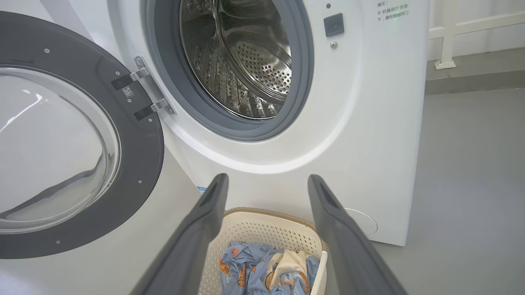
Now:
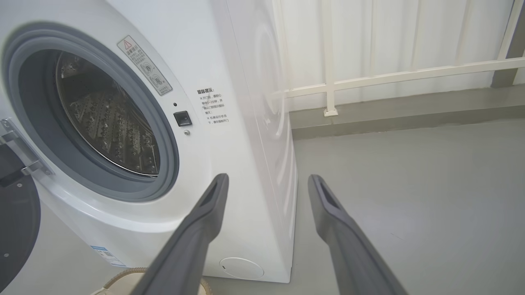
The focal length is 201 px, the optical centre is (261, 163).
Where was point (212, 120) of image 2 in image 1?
[384, 15]
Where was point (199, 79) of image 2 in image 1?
out of view
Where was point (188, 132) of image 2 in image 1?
[335, 45]
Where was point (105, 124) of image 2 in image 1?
[209, 74]
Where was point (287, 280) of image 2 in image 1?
[402, 242]
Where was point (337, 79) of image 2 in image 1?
[458, 21]
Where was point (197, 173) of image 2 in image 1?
[329, 102]
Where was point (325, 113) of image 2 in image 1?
[438, 65]
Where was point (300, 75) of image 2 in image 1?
hidden
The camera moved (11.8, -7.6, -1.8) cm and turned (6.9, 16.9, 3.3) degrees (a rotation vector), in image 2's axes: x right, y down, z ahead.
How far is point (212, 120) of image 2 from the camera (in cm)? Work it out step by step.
Same point in image 1: (384, 15)
Lens distortion: too large to triangulate
Depth by eye ≈ 26.7 cm
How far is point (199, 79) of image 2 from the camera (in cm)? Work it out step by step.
Same point in image 1: out of view, so can't triangulate
Depth by eye ≈ 23.9 cm
